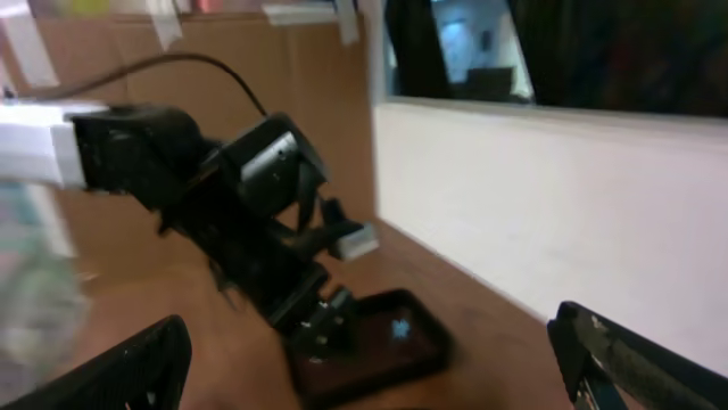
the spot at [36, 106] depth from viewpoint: 0.254m.
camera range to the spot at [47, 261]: 0.806m.
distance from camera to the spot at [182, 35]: 0.809m.
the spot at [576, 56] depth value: 0.637m.
